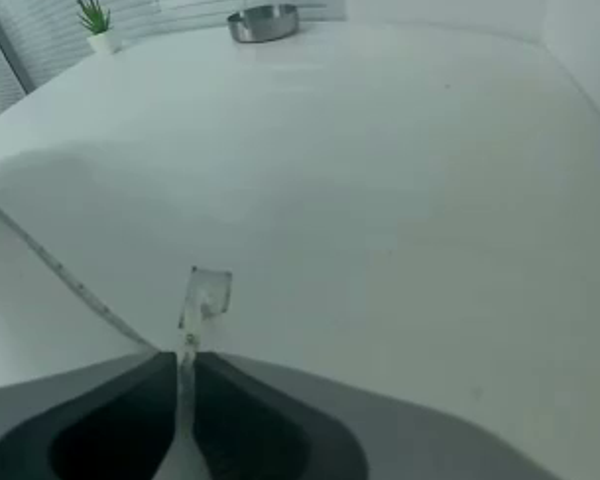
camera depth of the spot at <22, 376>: 10.0 cm
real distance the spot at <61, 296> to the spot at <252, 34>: 40.6 cm
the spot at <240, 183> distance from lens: 18.9 cm
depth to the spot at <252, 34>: 36.4 cm
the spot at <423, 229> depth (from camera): 16.7 cm
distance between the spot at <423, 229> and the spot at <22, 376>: 22.4 cm
